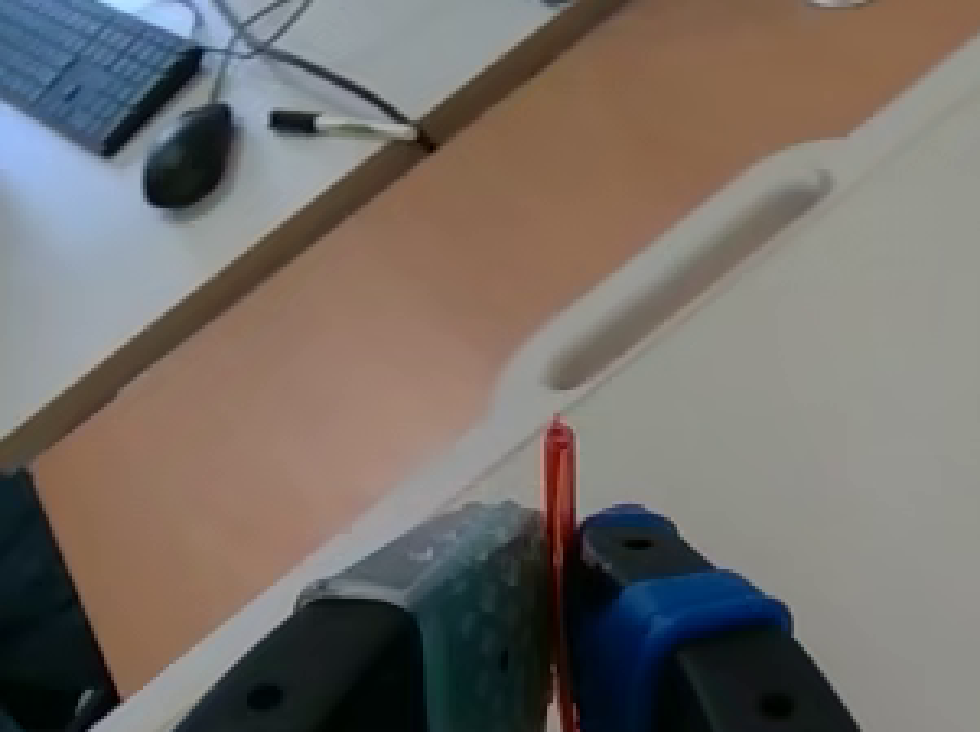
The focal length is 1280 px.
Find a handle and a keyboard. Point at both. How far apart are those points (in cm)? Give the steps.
Handle: at (740, 222), depth ≈ 39.0 cm
Keyboard: at (66, 60), depth ≈ 104.3 cm
Difference across the image ≈ 60.3 cm
Depth difference = 104.3 − 39.0 = 65.3 cm
Total distance = √(difference across the image² + depth difference²) = √(60.3² + 65.3²) = 88.9 cm
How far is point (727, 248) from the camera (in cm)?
38.7
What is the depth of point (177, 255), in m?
0.86
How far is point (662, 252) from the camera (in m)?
0.40
